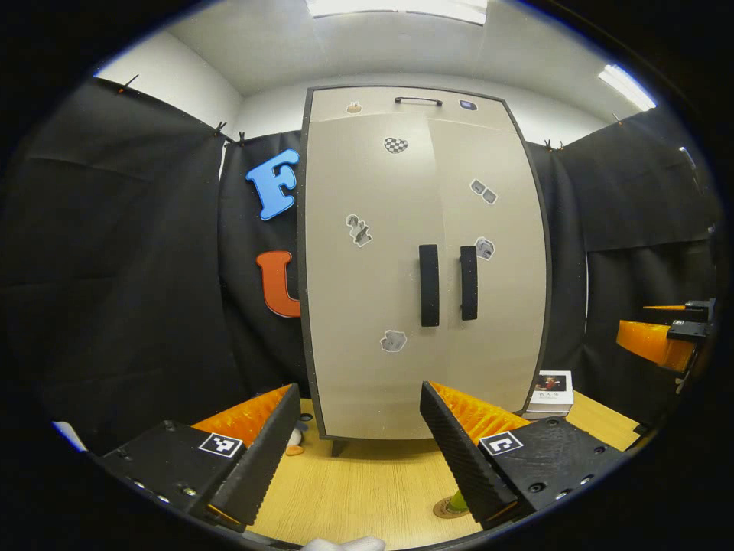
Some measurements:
Between the beige cabinet at pixel [400, 268] and the small white book at pixel [551, 384], the nearer to the camera turns out to be the beige cabinet.
Between point [524, 125] and point [386, 264], the nearer to the camera turns out to be point [386, 264].
Between point [541, 323] and point [202, 394], the nearer to the camera turns out to be point [541, 323].
Point [454, 250] sits 406 millimeters from the camera.
